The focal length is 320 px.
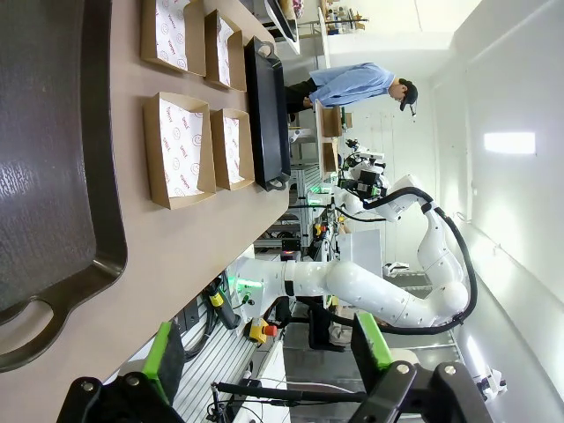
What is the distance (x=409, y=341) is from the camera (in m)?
3.94

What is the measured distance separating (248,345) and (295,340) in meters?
3.51

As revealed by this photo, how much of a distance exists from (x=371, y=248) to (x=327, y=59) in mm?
2634

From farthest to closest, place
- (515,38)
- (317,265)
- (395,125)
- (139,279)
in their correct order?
(395,125), (515,38), (317,265), (139,279)

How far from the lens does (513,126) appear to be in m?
2.42

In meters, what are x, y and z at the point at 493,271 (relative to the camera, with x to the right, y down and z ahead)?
(2.396, 0.596, 2.933)

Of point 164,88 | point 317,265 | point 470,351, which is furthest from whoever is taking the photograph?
point 470,351

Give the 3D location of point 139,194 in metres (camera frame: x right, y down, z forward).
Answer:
(-0.165, -0.029, 0.362)

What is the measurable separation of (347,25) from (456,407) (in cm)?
488.4

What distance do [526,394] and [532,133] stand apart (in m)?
2.23

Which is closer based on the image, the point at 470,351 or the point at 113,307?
the point at 113,307

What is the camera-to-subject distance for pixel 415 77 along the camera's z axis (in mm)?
4202

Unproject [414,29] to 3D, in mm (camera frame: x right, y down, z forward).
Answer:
(1992, -2711, 3741)

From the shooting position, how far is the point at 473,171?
3.55m

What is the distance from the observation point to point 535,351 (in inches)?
71.43

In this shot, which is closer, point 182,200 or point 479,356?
point 182,200

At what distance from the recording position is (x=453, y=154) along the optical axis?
4.07 meters

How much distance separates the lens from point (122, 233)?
0.29 meters

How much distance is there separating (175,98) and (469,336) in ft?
14.19

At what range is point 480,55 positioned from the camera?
2923 millimetres

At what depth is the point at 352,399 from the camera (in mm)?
590

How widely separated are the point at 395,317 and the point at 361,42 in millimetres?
4069
